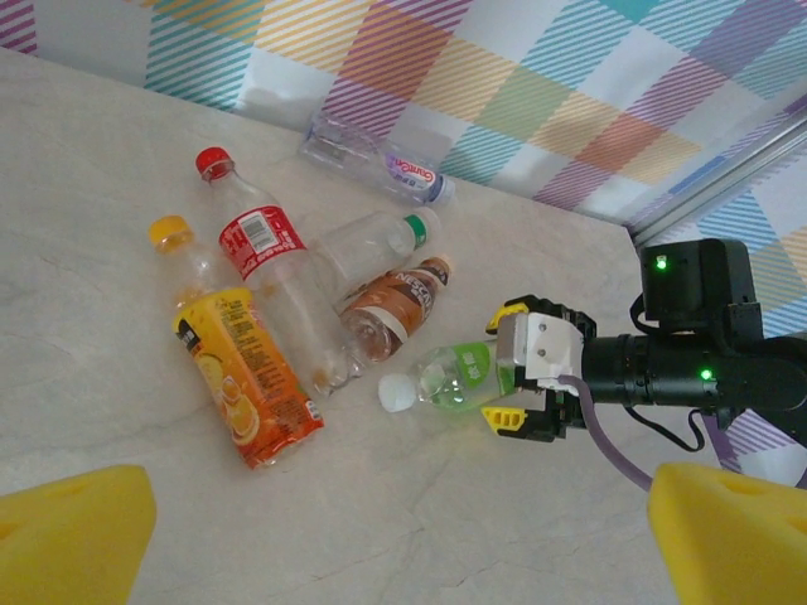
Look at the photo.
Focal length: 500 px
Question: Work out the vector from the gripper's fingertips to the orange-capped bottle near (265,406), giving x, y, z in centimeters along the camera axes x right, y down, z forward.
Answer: (-9.0, 3.5, 24.5)

